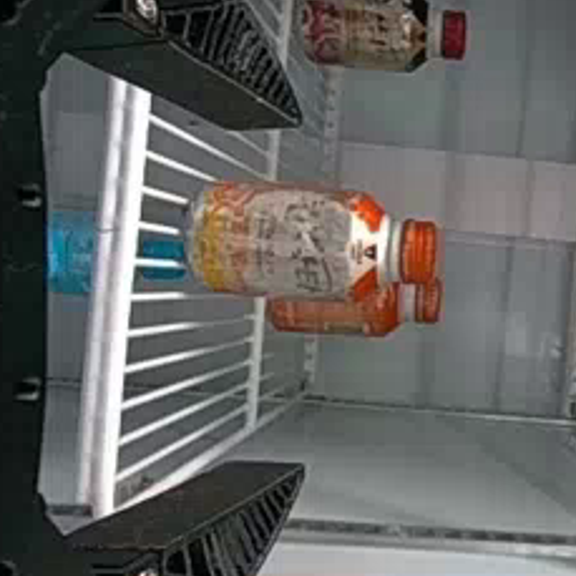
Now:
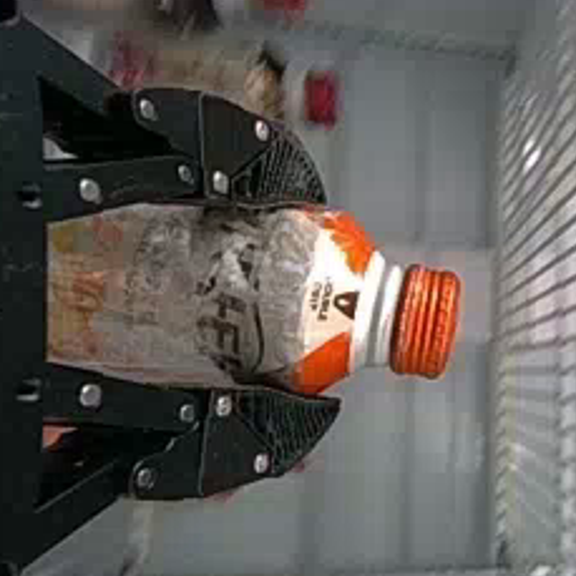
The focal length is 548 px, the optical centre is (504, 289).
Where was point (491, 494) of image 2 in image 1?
[567, 363]
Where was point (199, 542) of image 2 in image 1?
[348, 376]
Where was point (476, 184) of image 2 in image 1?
[573, 103]
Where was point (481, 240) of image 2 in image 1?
[575, 152]
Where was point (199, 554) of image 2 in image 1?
[348, 384]
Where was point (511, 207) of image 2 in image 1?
out of view
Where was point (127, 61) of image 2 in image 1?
[314, 4]
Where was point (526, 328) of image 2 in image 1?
out of view
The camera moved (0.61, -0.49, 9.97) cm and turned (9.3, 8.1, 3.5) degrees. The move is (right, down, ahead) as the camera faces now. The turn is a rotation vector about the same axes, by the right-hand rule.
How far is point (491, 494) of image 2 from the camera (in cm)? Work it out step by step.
In image 1: (567, 363)
Lens distortion: small
Corrected for the turn = (567, 363) rotated by (-9.3, -8.1, -3.5) degrees = (497, 454)
Parallax in y = 454 - 494 = -40 px
Pixels from centre = 454 - 289 = 165 px
Depth = (focal length * move down - pixels from centre * move ahead) / parallax = (548 * (-0.49) - 165 * 9.97) / (-40) = (-268.52 - 1645.05) / (-40) = -1913.57 / (-40) = 47.8 cm
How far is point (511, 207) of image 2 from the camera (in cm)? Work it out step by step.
In image 1: out of view, so can't triangulate
Depth by eye: about 49.3 cm
